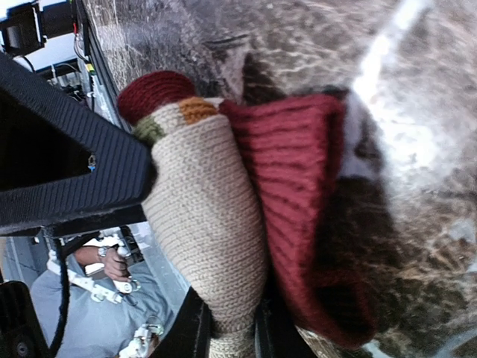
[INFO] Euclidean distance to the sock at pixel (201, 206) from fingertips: 31 millimetres
